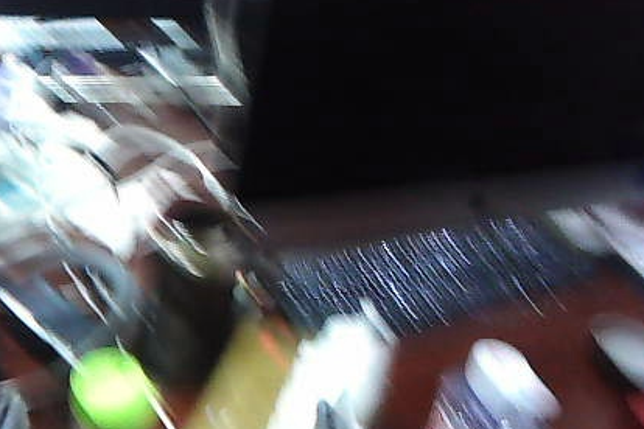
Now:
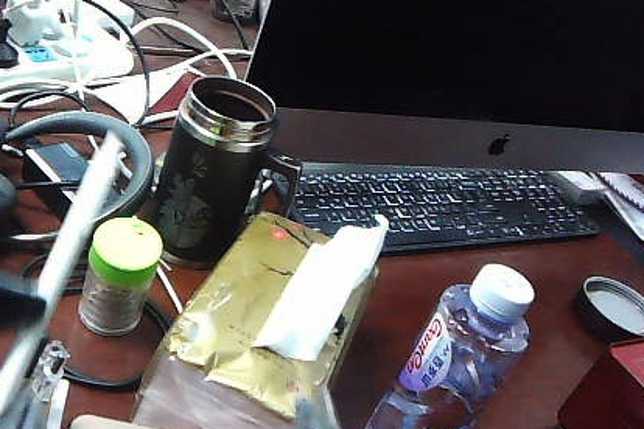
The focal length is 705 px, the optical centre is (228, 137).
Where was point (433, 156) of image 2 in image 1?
[416, 221]
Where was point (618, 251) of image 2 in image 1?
[619, 284]
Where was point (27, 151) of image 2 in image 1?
out of view
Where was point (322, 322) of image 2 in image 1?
out of view
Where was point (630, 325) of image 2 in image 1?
out of view
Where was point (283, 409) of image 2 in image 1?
out of view
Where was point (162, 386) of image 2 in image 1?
out of view
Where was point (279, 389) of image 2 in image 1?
out of view
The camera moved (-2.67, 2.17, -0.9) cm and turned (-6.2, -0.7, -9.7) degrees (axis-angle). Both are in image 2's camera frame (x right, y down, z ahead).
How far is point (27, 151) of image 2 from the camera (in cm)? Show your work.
Match in image 1: out of view, so can't triangulate
Depth by eye: about 66.0 cm
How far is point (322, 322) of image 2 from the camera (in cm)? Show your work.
Match in image 1: out of view, so can't triangulate
Depth by eye: about 43.5 cm
